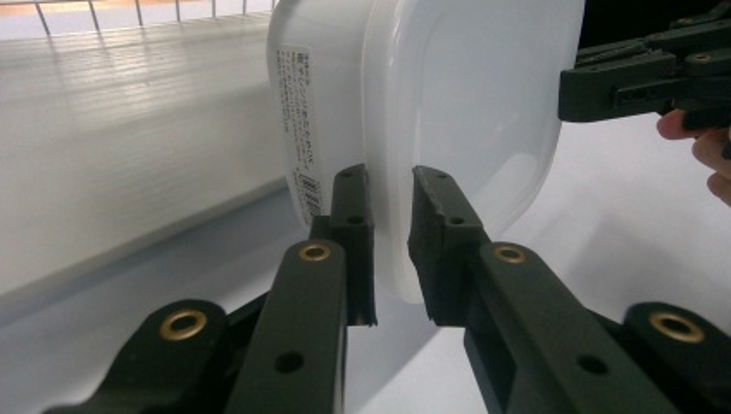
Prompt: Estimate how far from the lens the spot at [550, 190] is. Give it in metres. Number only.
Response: 0.291

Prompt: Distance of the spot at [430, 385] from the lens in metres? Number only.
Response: 0.174

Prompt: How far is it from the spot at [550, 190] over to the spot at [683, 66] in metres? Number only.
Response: 0.156

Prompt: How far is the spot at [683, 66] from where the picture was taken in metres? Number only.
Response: 0.142

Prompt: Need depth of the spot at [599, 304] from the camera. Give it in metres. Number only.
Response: 0.235

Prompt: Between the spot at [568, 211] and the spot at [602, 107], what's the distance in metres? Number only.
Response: 0.148

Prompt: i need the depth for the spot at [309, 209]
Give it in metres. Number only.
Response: 0.164

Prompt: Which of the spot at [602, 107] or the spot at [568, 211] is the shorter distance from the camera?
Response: spot at [602, 107]

